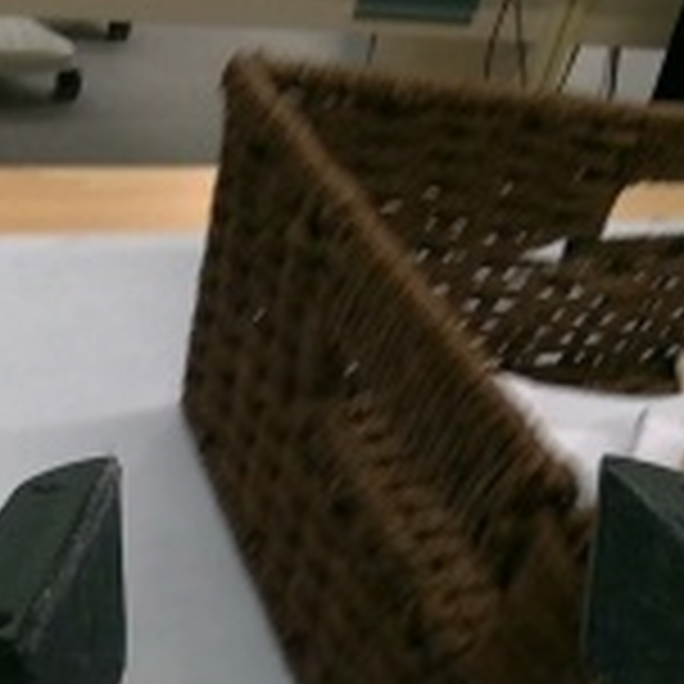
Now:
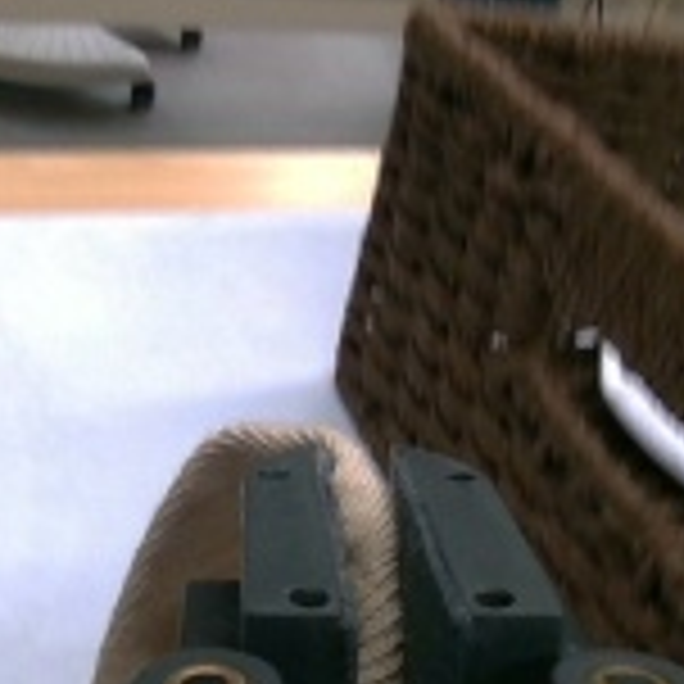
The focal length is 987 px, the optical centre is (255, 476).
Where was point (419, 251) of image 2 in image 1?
[240, 294]
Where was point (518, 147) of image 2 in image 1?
[307, 205]
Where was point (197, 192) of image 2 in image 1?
[69, 211]
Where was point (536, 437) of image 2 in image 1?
[329, 479]
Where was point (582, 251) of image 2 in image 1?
[356, 310]
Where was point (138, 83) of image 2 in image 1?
[63, 72]
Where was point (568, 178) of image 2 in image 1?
[344, 240]
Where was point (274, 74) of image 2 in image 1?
[202, 65]
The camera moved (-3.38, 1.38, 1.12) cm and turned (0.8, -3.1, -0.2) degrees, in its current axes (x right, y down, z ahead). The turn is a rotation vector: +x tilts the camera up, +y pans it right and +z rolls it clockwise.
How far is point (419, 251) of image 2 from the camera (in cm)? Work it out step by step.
In image 1: (240, 294)
Lens distortion: small
Corrected for the turn = (240, 294) rotated by (-0.8, 3.1, 0.2) degrees = (294, 308)
Shift in x = 294 - 419 = -125 px
Pixels from centre = 294 - 255 = 39 px
Depth = (focal length * move right - pixels from centre * move ahead) / shift = (987 * (-3.38) - 39 * 1.12) / (-125) = (-3336.06 - 43.68) / (-125) = -3379.74 / (-125) = 27.0 cm
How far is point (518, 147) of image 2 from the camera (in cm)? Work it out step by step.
In image 1: (307, 205)
Lens distortion: small
Corrected for the turn = (307, 205) rotated by (-0.8, 3.1, 0.2) degrees = (361, 219)
Shift in x = 361 - 518 = -157 px
Pixels from centre = 361 - 255 = 106 px
Depth = (focal length * move right - pixels from centre * move ahead) / shift = (987 * (-3.38) - 106 * 1.12) / (-157) = (-3336.06 - 118.72) / (-157) = -3454.78 / (-157) = 22.0 cm
